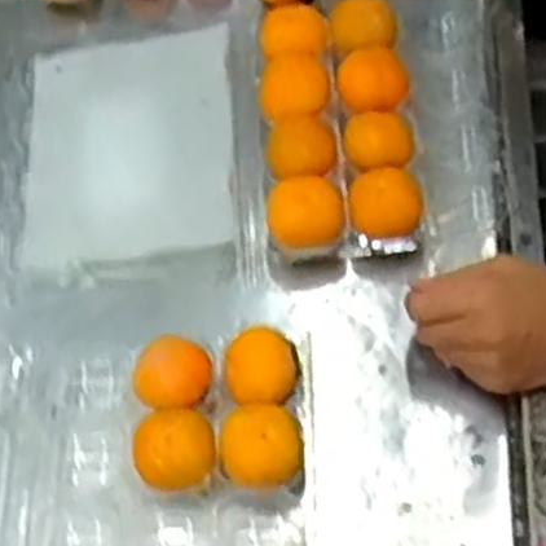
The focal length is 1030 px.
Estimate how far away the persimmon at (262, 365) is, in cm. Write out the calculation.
Edge pixels: (261, 325), (261, 404)
Actual span ~ 4.9 cm
Span in the image = 404 - 325 = 79 px
Depth = focal length * actual span / span in the image = 1030 * 4.9 / 79 = 63.9 cm
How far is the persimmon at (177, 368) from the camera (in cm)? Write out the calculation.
Edge pixels: (132, 374), (213, 374)
Actual span ~ 5.1 cm
Span in the image = 213 - 132 = 81 px
Depth = focal length * actual span / span in the image = 1030 * 5.1 / 81 = 64.9 cm
